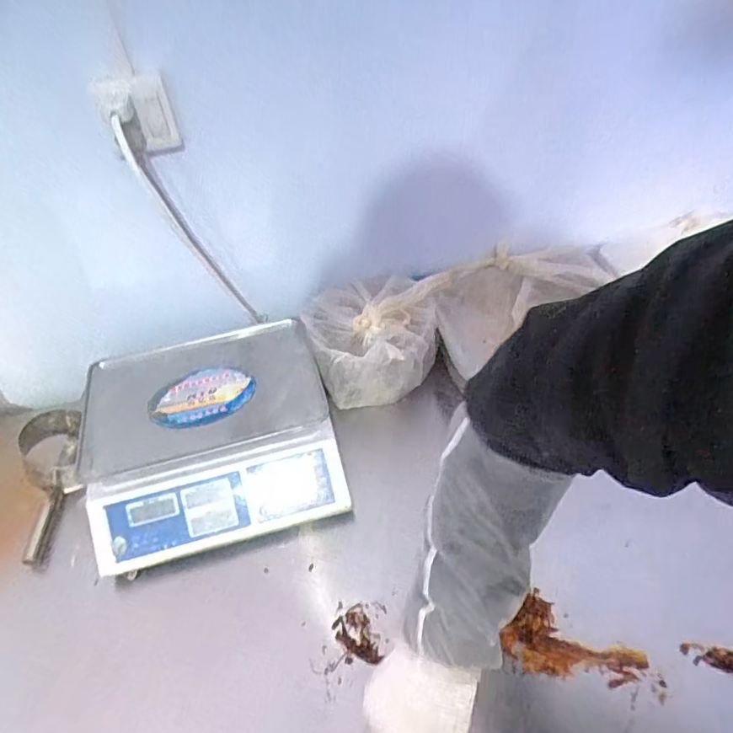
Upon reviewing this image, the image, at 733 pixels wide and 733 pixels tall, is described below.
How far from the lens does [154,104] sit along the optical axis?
625 millimetres

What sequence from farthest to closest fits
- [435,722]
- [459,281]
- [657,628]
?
1. [459,281]
2. [657,628]
3. [435,722]

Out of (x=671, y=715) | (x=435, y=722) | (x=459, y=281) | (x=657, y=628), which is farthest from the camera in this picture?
(x=459, y=281)

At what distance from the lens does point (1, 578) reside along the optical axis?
71.7 centimetres

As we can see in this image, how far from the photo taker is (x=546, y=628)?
61.9 cm

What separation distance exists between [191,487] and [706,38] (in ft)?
2.685

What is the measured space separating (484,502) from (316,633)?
32.3 cm

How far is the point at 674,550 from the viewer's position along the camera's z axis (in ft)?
2.114

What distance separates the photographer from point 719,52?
636 millimetres

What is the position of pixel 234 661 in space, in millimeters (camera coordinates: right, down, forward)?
(-153, 343, 606)

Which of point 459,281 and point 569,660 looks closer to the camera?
point 569,660

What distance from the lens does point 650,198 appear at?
3.040 ft

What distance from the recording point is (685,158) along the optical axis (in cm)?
84.9

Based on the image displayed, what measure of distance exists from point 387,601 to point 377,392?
32.0cm

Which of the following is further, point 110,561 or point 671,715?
point 110,561

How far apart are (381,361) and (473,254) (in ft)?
1.240

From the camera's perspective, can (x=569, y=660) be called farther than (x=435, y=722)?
Yes

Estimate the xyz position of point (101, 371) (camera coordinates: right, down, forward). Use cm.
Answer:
(-40.6, 0.7, 79.8)

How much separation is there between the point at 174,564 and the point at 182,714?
179 mm

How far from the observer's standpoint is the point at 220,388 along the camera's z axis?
2.530 feet

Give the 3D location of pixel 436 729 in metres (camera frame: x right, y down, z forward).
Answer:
(0.064, 0.328, 0.471)

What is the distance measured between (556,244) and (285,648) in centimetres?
84.1

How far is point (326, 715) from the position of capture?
569 millimetres
